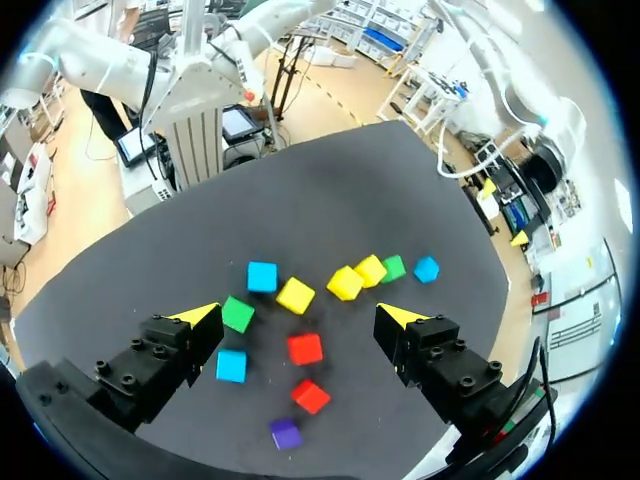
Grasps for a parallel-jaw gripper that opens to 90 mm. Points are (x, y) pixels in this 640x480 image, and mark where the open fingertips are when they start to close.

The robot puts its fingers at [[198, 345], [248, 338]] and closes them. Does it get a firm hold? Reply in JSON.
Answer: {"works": false, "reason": "slips"}

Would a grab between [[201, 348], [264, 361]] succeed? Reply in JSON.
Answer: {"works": true}

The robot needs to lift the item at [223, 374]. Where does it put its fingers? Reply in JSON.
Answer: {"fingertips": [[209, 359], [255, 365]]}

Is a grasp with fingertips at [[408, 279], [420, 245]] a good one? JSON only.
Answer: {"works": false, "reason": "misses"}

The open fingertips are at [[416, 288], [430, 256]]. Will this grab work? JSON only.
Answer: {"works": true}

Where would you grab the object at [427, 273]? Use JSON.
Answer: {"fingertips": [[414, 256], [433, 282]]}

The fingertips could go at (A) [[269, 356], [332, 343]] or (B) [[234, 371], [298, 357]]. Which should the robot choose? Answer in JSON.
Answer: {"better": "A", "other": "finger_hits_object"}

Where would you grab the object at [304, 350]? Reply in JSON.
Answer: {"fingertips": [[279, 351], [322, 342]]}

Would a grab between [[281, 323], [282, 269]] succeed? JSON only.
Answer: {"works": false, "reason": "slips"}

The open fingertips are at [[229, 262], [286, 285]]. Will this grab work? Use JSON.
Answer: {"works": false, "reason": "blocked"}

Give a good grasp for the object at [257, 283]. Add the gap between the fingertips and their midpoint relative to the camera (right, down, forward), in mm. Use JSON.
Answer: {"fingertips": [[258, 308], [262, 254]], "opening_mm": 66, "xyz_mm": [-55, 57, 243]}

